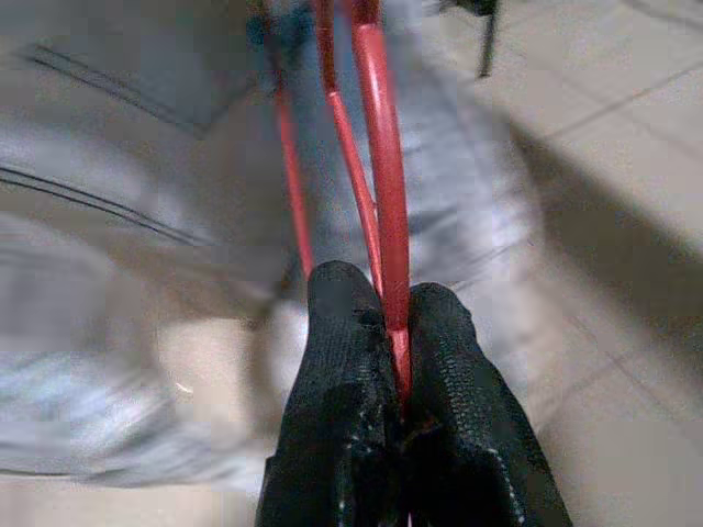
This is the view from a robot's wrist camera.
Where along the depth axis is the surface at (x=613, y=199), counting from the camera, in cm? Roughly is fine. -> The depth is 95 cm.
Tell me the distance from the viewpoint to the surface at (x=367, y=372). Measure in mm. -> Looks like 63 mm.
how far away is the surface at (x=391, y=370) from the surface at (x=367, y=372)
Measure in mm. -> Around 6 mm, point to point.
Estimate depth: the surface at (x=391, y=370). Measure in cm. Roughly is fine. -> It's 7 cm away.
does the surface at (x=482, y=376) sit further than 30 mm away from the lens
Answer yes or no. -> yes
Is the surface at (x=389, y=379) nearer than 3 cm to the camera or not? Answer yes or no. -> no
